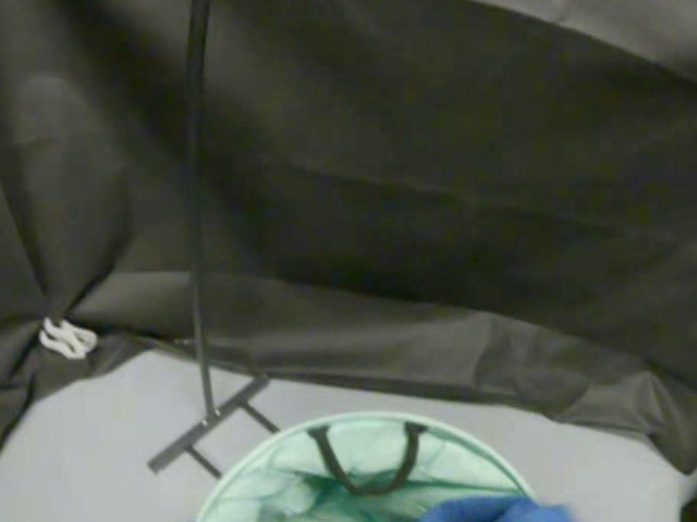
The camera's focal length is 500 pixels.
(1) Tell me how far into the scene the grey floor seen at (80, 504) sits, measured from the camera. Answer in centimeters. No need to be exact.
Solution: approx. 69 cm
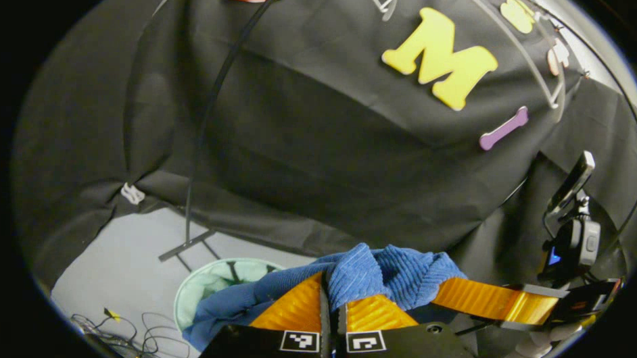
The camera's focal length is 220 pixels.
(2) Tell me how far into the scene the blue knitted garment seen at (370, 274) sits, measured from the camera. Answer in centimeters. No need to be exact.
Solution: approx. 12 cm
